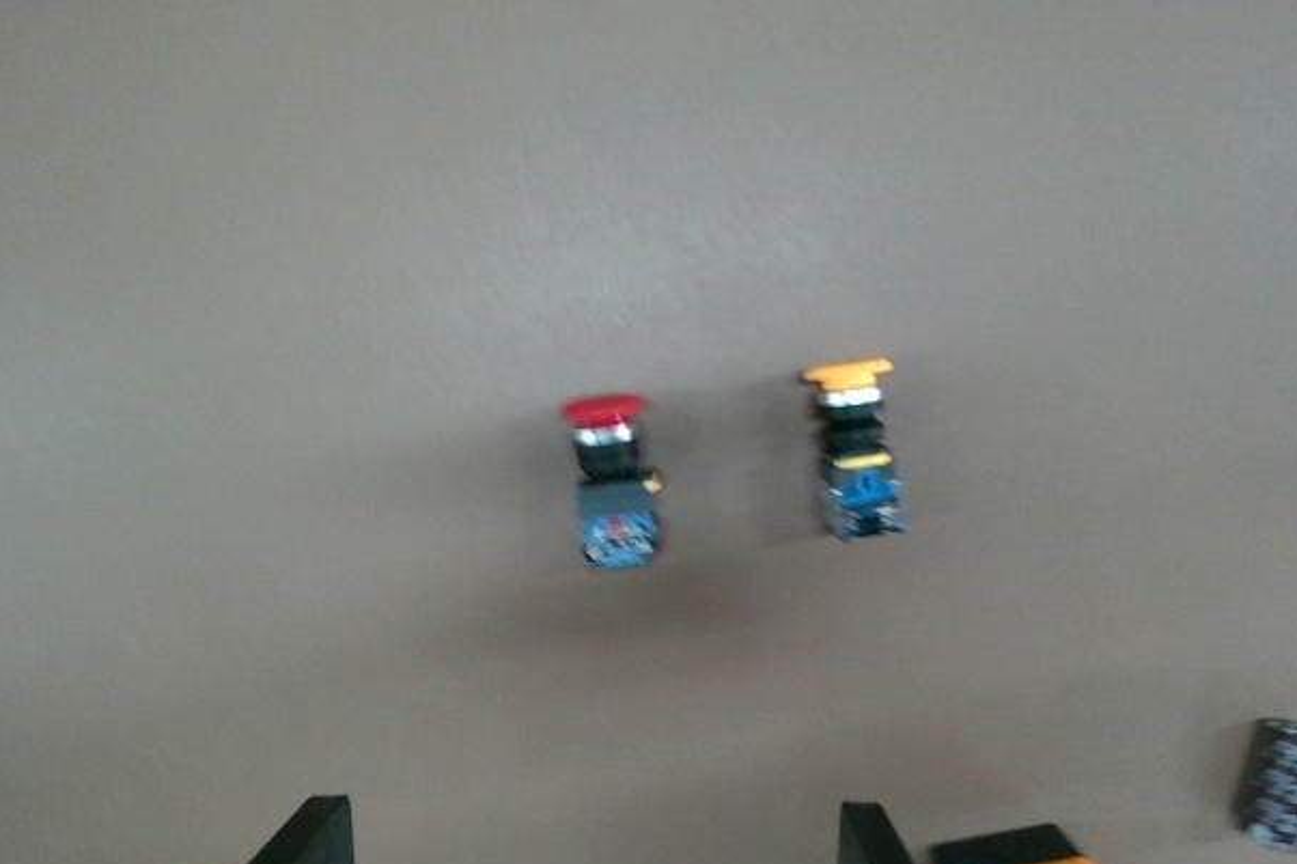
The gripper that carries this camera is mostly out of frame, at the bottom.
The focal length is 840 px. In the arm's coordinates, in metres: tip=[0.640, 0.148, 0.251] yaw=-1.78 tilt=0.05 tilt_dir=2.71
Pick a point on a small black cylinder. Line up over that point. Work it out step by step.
Small black cylinder: pixel (1282, 783)
Where the gripper would land: (636, 565)
Offset right in the picture ≈ 0.327 m
Offset up in the picture ≈ -0.121 m
Picture right, in the arm's axes = (cos(yaw), sin(yaw)) = (cos(-1.78), sin(-1.78)) = (-0.208, -0.978)
Picture up, in the arm's axes = (-sin(yaw), cos(yaw)) = (0.978, -0.208)
Move = offset right · picture right + offset up · picture up = 0.327 · (-0.208, -0.978) + (-0.121) · (0.978, -0.208) = (-0.186, -0.295) m
New position = tip + move = (0.640, 0.148) + (-0.186, -0.295) = (0.454, -0.147) m
Distance to move = √((-0.186)² + (-0.295)²) = 0.349 m
Lined up already (within 0.02 m)? 0.349 ≥ 0.02, so no
